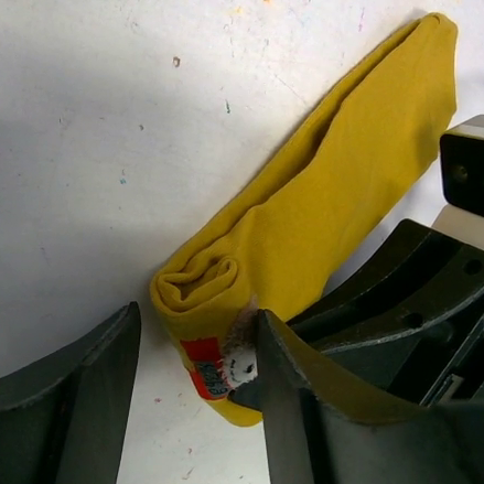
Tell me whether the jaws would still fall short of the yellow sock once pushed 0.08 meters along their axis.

No.

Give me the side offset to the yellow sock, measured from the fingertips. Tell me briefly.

The off-center distance of the yellow sock from the gripper centerline is 0.028 meters right.

